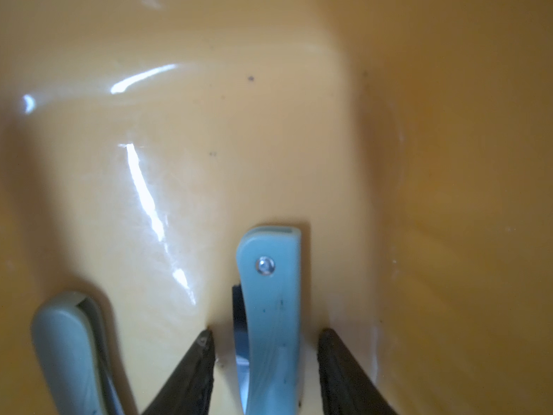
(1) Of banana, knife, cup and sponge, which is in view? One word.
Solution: Knife
(2) What's the left-right separation from the fingertips to the grey-green knife at 64,358, in centimetres? No need to be exact.
Solution: left by 7 cm
(3) What's the spacing between the jaw tips and the light blue folded fruit knife at 271,311, in centimetres? No need to be exact.
Solution: approx. 2 cm
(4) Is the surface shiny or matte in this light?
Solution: Shiny, with bright reflections
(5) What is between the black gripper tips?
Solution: A light blue-grey folding knife
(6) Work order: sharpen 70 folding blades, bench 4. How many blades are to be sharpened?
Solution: The work order calls for 70 folding blades to be sharpened.
